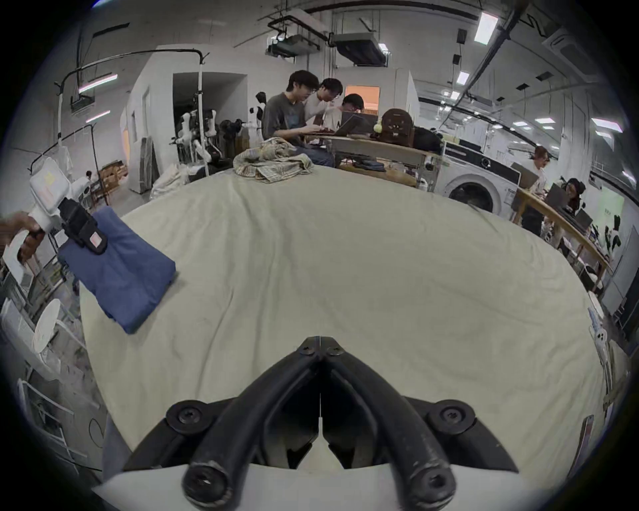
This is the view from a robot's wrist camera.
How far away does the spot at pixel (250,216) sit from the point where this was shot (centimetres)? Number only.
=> 42.3
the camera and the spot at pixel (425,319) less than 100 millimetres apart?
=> No
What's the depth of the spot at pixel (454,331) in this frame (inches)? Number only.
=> 8.0
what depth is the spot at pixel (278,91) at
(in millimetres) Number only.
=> 3738
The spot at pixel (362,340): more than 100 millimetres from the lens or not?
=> Yes
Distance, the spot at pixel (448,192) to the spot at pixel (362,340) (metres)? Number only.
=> 1.248
